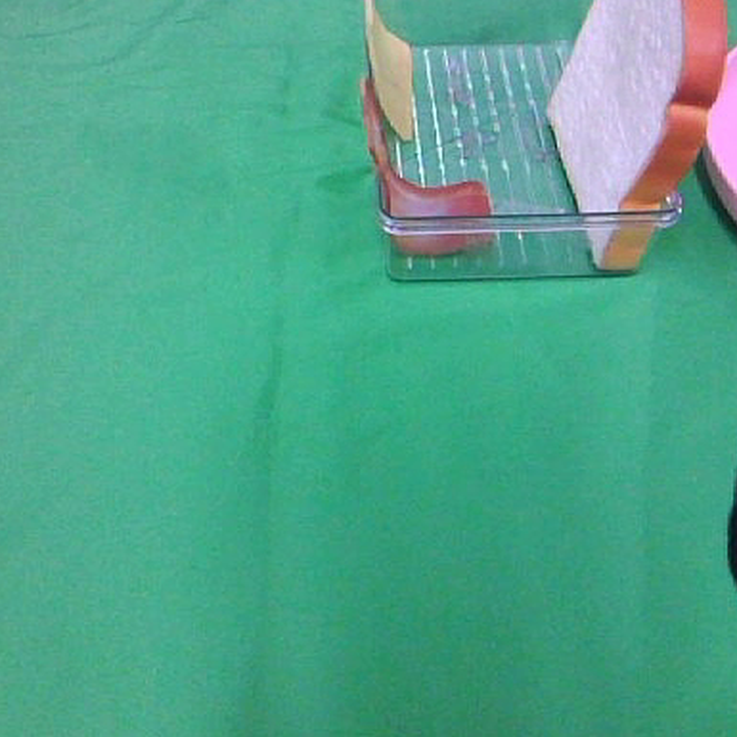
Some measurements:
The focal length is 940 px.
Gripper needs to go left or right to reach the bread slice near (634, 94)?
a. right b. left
a.
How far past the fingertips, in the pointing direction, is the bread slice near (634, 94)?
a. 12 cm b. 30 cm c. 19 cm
b.
